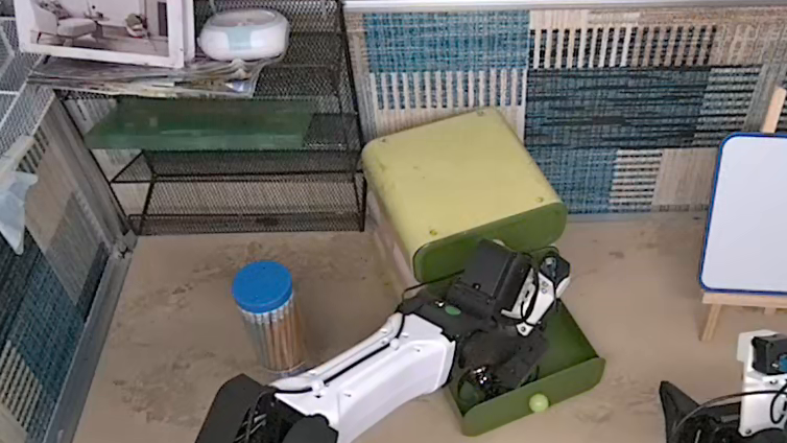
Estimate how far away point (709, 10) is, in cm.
101.5
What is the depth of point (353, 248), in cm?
118.2
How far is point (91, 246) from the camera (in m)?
1.20
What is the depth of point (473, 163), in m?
0.98
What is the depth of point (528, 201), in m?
0.94
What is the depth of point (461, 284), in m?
0.77
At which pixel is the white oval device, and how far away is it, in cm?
(234, 33), 88.2 cm
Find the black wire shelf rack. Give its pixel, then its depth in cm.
(267, 159), 117.1 cm
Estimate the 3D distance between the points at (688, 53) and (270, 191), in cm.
63.8
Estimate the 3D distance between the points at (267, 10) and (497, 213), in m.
0.36
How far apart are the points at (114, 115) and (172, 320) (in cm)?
29.1
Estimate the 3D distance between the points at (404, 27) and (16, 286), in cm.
59.1
